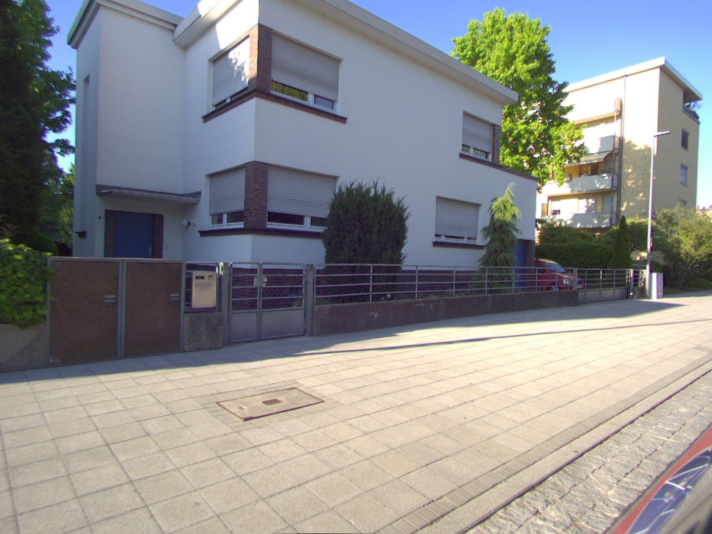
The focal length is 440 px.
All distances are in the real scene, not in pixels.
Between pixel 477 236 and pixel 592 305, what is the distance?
4370 mm

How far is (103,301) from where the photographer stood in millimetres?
5219

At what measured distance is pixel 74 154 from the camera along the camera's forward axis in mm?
13433

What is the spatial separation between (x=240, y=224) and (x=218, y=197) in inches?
56.6

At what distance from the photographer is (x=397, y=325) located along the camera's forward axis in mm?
8819

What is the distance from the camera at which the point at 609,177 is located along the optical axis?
3424 cm

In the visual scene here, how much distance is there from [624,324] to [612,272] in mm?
11325

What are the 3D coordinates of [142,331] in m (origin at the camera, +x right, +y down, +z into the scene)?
(-2.78, 0.81, 5.57)

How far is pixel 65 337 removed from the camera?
16.3 feet

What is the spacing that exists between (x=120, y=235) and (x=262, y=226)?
4842mm

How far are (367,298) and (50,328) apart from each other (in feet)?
19.4

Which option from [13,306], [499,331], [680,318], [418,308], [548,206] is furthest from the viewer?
[548,206]

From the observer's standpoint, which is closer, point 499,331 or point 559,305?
point 499,331

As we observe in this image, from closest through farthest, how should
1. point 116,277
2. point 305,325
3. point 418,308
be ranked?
1. point 116,277
2. point 305,325
3. point 418,308

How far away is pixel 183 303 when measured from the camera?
5.92 m

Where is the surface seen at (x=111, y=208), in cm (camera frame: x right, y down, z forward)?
(-674, -156, 1172)

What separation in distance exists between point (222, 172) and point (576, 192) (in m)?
33.6

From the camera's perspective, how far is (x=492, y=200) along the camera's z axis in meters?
17.2

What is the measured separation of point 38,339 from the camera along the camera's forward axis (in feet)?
15.7

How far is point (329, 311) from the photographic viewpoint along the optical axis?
25.5 feet

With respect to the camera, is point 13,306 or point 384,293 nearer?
point 13,306

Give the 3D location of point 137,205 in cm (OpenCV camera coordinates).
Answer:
(-628, -169, 1223)

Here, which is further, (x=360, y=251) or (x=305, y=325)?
(x=360, y=251)
